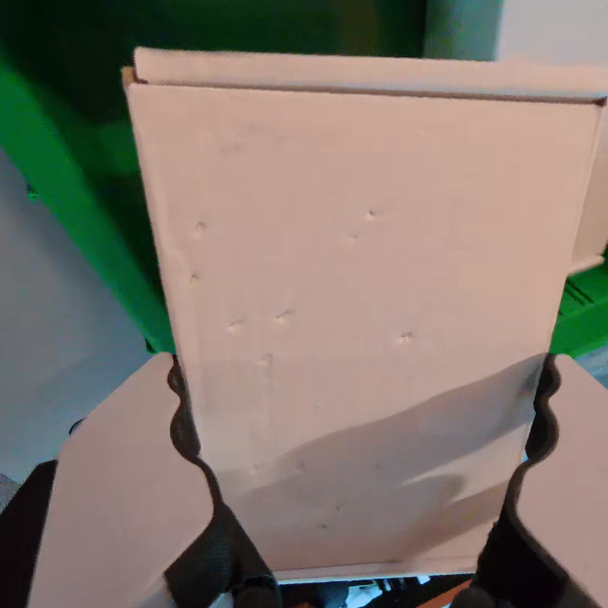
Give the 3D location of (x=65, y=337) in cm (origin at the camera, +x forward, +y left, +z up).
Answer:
(24.2, 12.1, -2.1)

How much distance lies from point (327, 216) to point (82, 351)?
0.196 metres

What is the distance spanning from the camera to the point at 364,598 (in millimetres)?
2179

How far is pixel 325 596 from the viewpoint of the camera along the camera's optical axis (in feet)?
5.668

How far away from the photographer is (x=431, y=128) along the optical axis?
3.85 inches

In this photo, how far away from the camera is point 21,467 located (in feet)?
0.940

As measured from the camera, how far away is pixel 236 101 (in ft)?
0.324

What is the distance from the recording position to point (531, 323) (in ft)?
0.362

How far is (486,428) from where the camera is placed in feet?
0.396

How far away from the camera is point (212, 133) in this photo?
0.331ft

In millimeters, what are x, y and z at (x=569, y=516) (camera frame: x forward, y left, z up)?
(61, -46, -36)

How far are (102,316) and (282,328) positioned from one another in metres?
0.160

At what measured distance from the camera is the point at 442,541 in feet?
0.445

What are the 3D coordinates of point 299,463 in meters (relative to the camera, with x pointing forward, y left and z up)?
(0.128, 0.001, -0.051)
